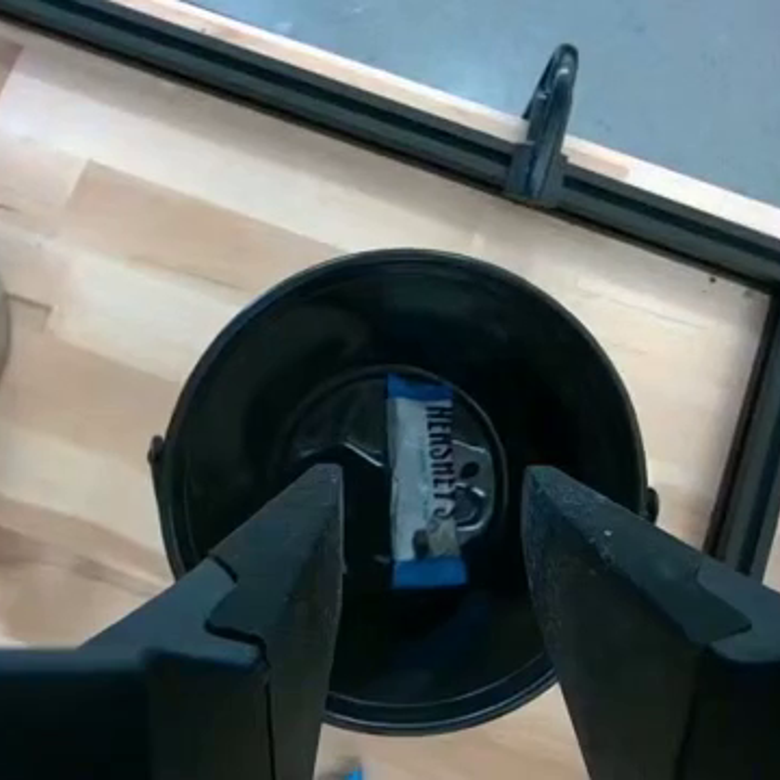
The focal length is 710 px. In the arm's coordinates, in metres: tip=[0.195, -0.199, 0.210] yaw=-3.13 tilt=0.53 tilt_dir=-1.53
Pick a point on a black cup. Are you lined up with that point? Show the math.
Black cup: pixel (410, 488)
Spot straight below the gripper: (418, 508)
Offset right in the image ≈ -0.003 m
Offset up in the image ≈ 0.009 m
Image right, in the arm's axes = (cos(yaw), sin(yaw)) = (cos(-3.13), sin(-3.13)) = (-1.000, -0.012)
Image up, in the arm's axes = (-sin(yaw), cos(yaw)) = (0.012, -1.000)
Move = offset right × image right + offset up × image up = -0.003 × (-1.000, -0.012) + 0.009 × (0.012, -1.000) = (0.003, -0.009) m
Target = tip + move = (0.195, -0.199) + (0.003, -0.009) = (0.198, -0.208) m
Distance to move = √(0.003² + (-0.009)²) = 0.009 m
Lined up (within 0.02 m)? 0.009 < 0.02, so yes
